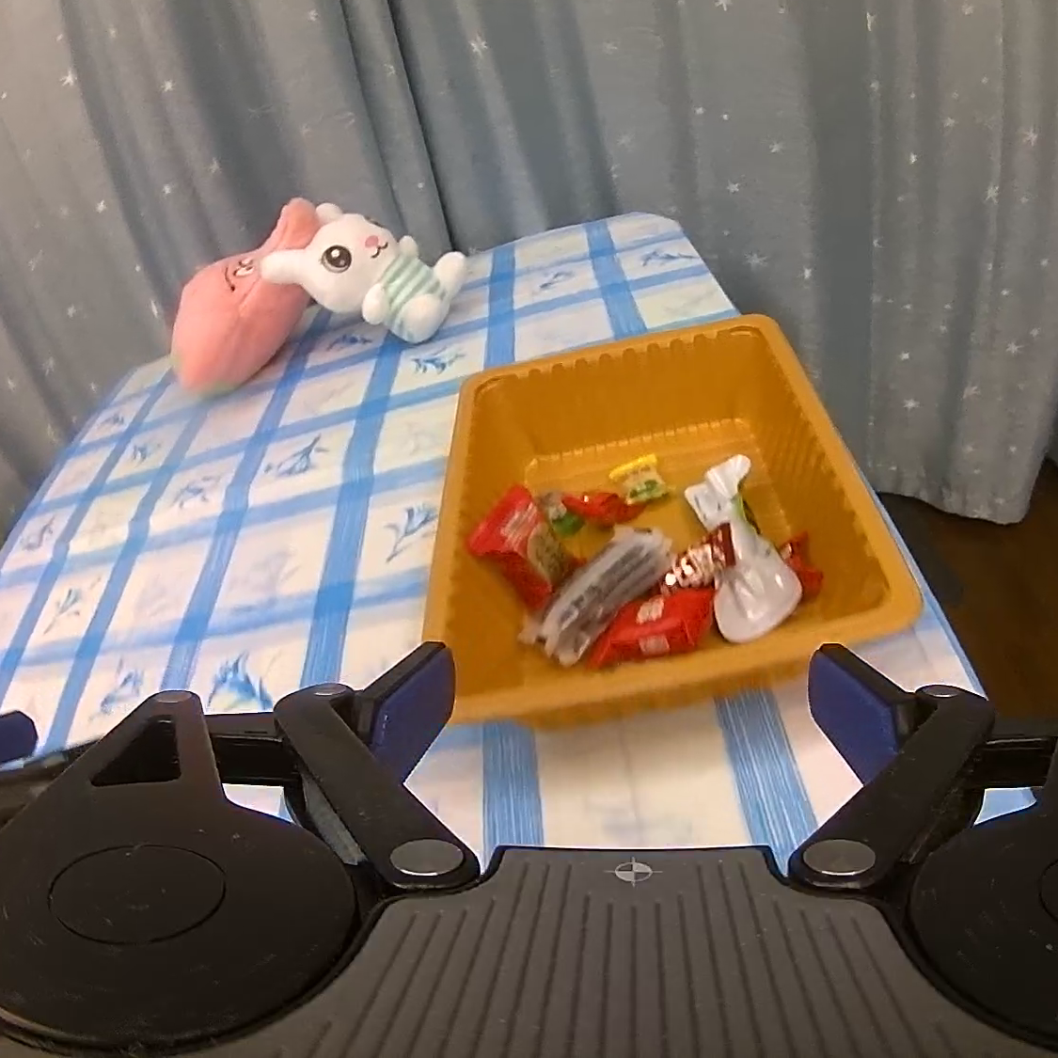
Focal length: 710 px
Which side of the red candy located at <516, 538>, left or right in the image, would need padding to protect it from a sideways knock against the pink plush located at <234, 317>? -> Left.
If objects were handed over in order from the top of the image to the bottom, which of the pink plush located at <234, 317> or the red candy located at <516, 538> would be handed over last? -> The red candy.
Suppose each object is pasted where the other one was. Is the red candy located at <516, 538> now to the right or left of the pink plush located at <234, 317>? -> Left.
